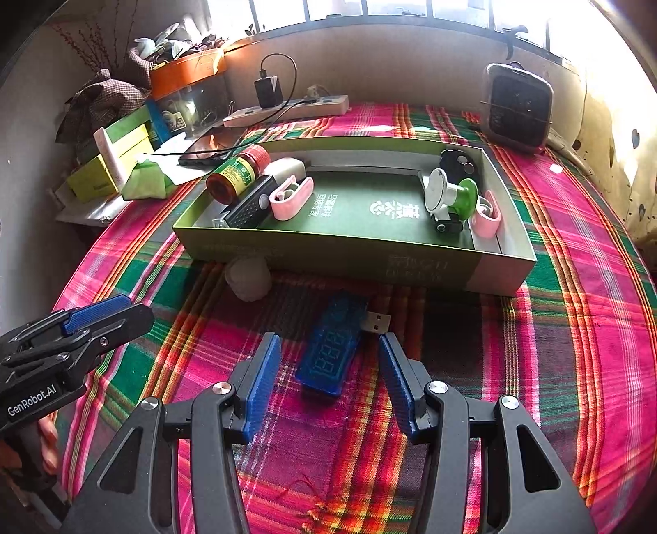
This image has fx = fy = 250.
[INFO] farther one between the spot at (137,305) and the spot at (290,157): the spot at (290,157)
[INFO] the spot at (497,343) range from camera: 115 millimeters
[INFO] the spot at (508,164) or the spot at (522,360) in front: the spot at (522,360)
